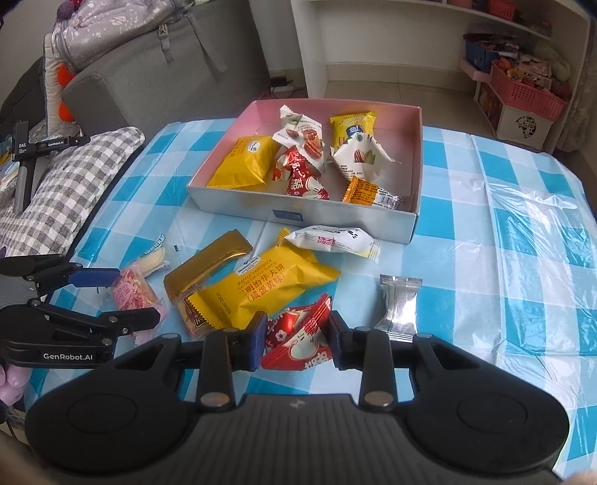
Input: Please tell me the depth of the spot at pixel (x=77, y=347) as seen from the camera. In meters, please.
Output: Around 0.117 meters
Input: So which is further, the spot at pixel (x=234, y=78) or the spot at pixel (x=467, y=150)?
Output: The spot at pixel (x=234, y=78)
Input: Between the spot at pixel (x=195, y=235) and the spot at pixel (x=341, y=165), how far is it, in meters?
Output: Around 0.188 meters
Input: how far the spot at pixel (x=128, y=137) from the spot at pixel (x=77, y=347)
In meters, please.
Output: Around 0.469 meters
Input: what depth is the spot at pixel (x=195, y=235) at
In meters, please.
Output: Around 0.321 meters
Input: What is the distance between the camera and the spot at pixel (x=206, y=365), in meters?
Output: Around 0.071 meters
